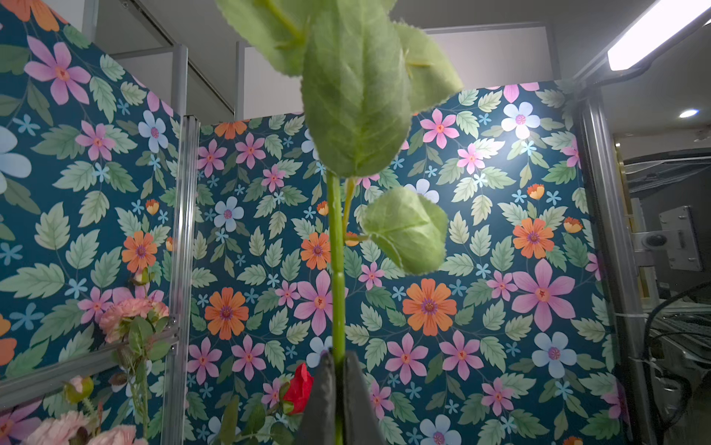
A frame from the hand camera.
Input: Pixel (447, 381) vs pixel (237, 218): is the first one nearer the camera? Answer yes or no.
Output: Yes
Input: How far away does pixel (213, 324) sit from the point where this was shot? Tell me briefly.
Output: Estimated at 63.9 cm.
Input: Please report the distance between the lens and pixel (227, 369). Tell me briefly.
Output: 61.9 cm.
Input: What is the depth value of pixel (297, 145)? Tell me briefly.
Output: 67.2 cm or so.
